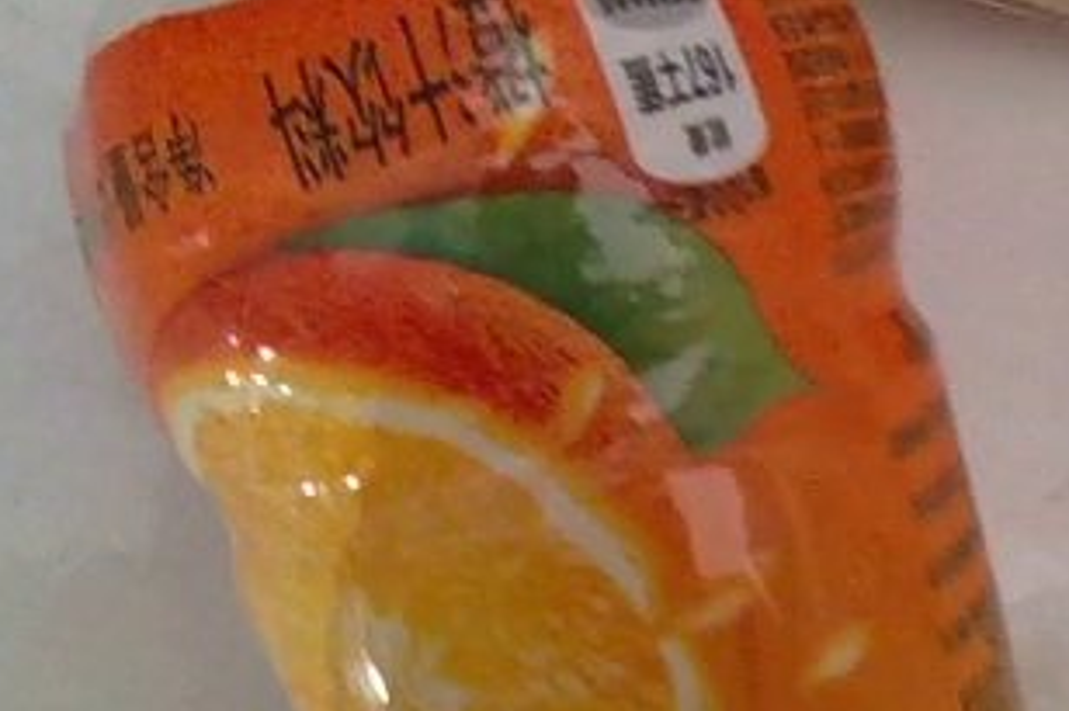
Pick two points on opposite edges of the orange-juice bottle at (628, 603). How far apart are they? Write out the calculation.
Actual size ≈ 5.3 cm
Opposite edges: (292, 705), (973, 499)
Size in pixels = sqrt((973 - 292)^2 + (705 - 499)^2) = 711 px
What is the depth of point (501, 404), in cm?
8.5
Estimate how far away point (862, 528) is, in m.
0.09
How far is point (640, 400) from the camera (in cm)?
8.6
